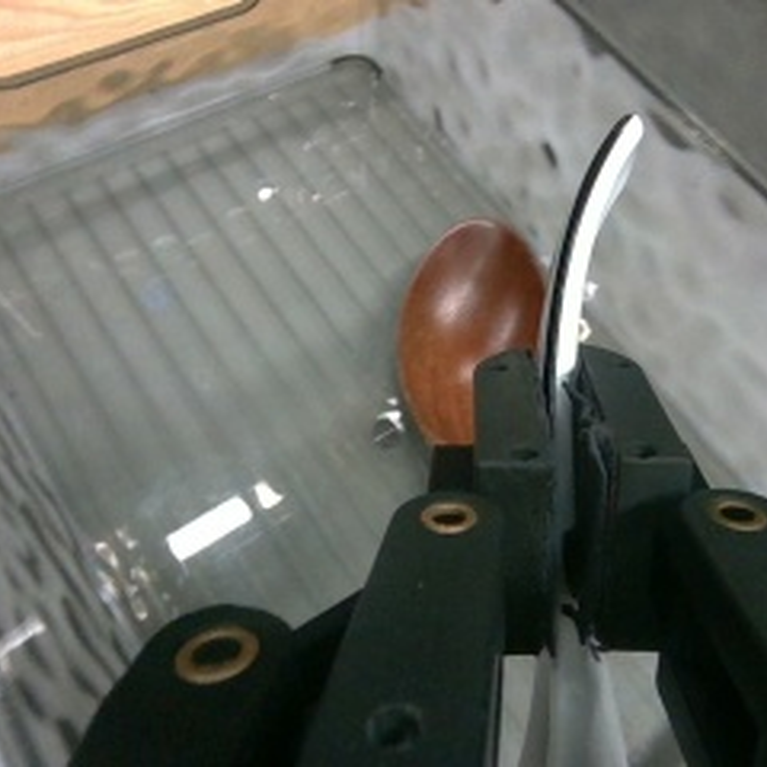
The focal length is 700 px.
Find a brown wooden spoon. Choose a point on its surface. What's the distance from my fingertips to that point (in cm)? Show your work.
Where the fingertips would meet: pixel (545, 431), depth ≈ 11.4 cm
Brown wooden spoon: pixel (471, 327), depth ≈ 17.5 cm
Forward = object depth - fingertip depth = 17.5 - 11.4 = 6.1 cm
Right of the fingertips ≈ -1.3 cm
Down from the fingertips ≈ -2.2 cm
Total distance = √(forward² + right² + down²) = √(6.1² + (-1.3)² + (-2.2)²) = 6.6 cm
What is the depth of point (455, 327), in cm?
17.5
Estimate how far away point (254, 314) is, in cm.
19.6
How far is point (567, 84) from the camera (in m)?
0.173
